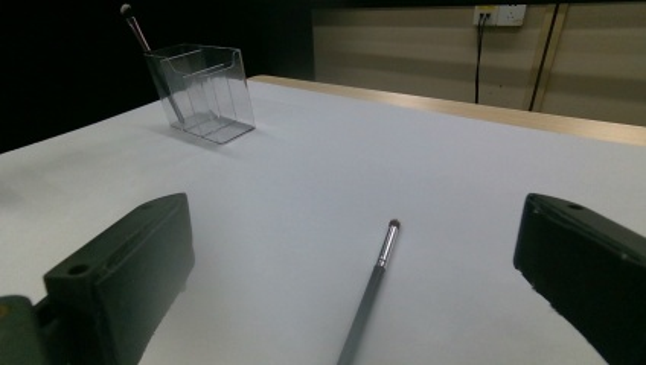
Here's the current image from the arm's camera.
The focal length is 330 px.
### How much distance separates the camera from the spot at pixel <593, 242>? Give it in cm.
about 6.3 cm

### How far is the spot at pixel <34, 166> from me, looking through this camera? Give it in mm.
about 410 mm

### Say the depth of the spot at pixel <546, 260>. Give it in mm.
about 75 mm

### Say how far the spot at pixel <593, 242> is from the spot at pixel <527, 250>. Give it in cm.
about 1.8 cm

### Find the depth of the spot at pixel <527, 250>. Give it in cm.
about 8.1 cm

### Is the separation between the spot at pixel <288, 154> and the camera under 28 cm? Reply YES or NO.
NO

